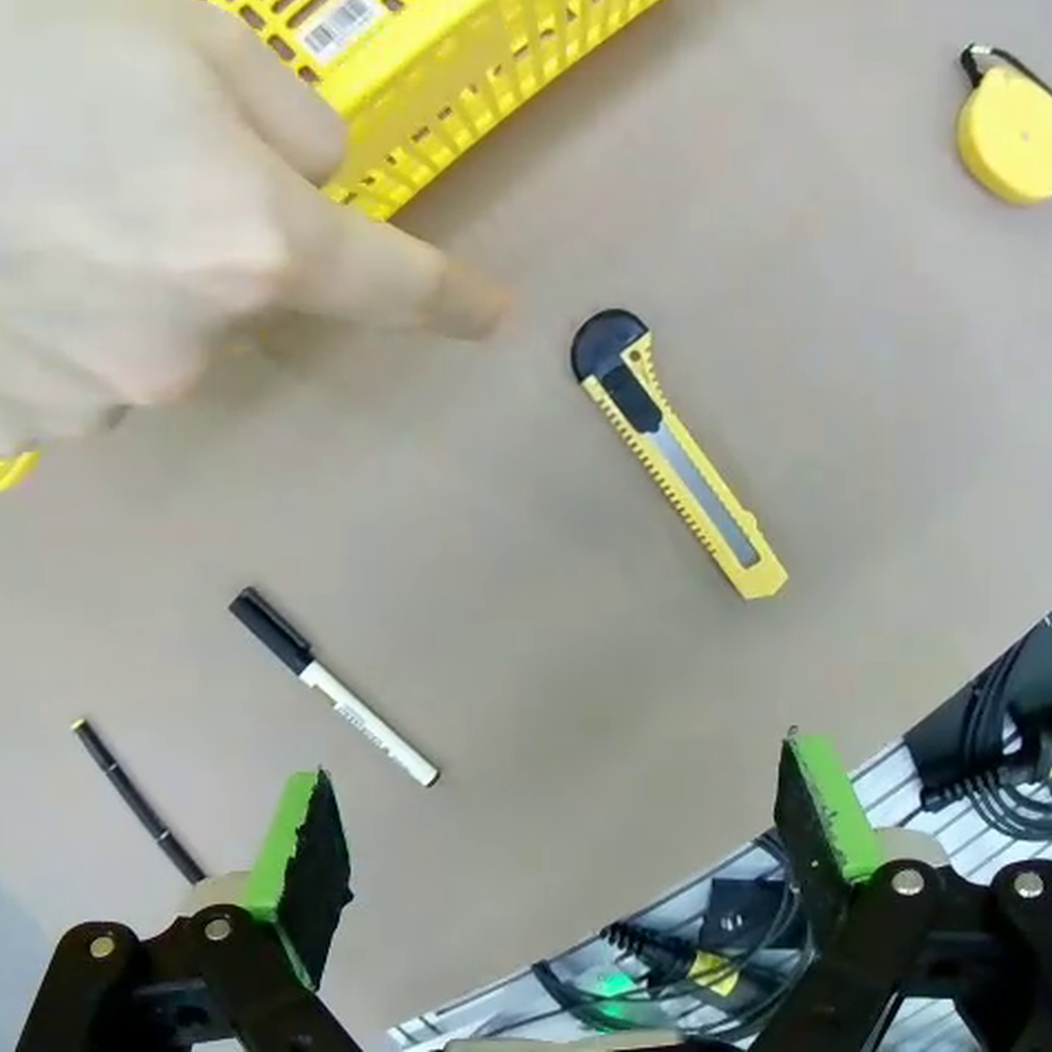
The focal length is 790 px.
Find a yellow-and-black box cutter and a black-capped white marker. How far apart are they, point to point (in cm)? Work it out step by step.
Yellow-and-black box cutter: pixel (680, 451), depth ≈ 35.0 cm
Black-capped white marker: pixel (329, 686), depth ≈ 39.7 cm
Gap across the image ≈ 20.5 cm
Depth gap = 39.7 - 35.0 = 4.7 cm
Straight-line distance = √(gap across the image² + depth gap²) = √(20.5² + 4.7²) = 21.0 cm
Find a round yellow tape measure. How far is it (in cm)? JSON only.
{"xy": [1022, 131], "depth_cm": 27.9}
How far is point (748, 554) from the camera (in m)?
0.356
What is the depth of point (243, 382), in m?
0.375
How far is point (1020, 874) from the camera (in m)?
0.089
